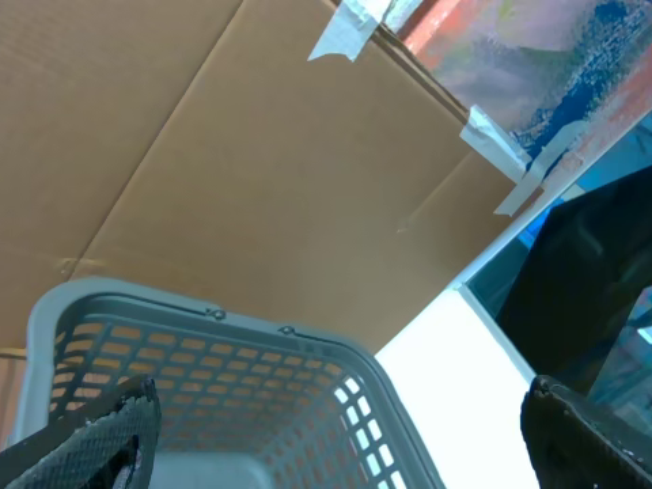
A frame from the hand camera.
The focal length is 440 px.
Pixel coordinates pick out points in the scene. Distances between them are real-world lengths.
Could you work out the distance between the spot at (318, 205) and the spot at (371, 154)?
98 mm
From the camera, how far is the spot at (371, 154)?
574 mm
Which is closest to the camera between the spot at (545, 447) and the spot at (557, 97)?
the spot at (545, 447)
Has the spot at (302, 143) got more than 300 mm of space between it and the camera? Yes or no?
yes
